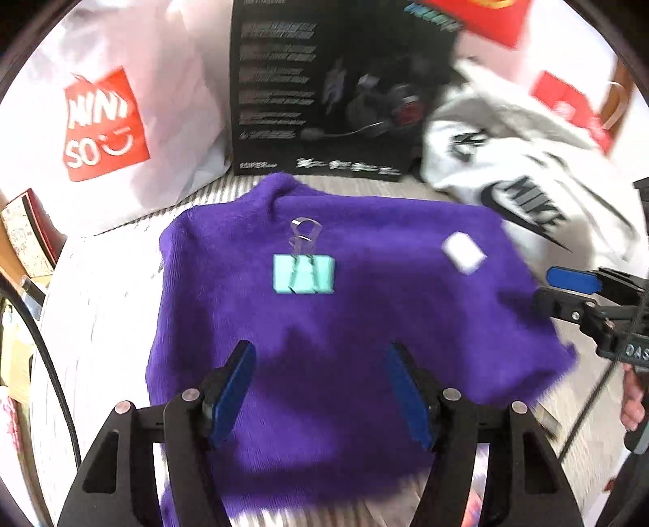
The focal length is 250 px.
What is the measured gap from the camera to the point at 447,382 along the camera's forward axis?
0.162 metres

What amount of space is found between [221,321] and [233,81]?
21.1 centimetres

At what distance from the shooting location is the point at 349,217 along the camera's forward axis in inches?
8.35

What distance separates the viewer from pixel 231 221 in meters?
0.181

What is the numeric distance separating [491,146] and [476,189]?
60 mm

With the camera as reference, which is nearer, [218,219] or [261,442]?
[261,442]

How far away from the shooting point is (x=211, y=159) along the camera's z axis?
0.224 meters

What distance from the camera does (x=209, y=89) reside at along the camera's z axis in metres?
0.159

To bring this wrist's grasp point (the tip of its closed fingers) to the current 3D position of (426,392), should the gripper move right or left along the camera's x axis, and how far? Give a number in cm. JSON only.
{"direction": "right", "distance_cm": 3.6}

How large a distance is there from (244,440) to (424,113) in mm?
334

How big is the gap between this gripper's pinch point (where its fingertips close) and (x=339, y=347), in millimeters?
41

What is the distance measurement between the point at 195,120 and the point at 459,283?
289 mm

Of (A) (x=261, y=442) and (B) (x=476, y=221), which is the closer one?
(A) (x=261, y=442)

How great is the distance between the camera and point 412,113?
0.209m

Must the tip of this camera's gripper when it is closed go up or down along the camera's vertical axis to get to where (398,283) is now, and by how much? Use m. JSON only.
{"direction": "up", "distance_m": 0.033}

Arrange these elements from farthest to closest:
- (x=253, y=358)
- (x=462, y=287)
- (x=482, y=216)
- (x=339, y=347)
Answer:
(x=482, y=216) > (x=462, y=287) > (x=339, y=347) > (x=253, y=358)

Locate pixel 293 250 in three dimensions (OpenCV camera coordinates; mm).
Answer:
(-23, -25, 203)

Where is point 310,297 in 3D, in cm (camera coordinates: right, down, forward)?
(-0.8, 1.2, 18.5)

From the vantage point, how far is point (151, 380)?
107 millimetres

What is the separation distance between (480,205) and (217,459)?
0.353 m

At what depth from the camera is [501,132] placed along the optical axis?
198 mm

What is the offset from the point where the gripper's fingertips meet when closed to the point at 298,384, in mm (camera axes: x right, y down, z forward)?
(-14, 32, 20)

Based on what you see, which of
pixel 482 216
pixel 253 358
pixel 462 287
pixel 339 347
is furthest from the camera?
pixel 482 216

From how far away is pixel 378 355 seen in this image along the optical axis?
0.552 feet

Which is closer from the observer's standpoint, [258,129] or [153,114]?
[153,114]

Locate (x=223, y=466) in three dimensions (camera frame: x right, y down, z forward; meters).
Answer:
(-0.060, 0.114, 0.113)

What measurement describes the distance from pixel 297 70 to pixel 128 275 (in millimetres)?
240
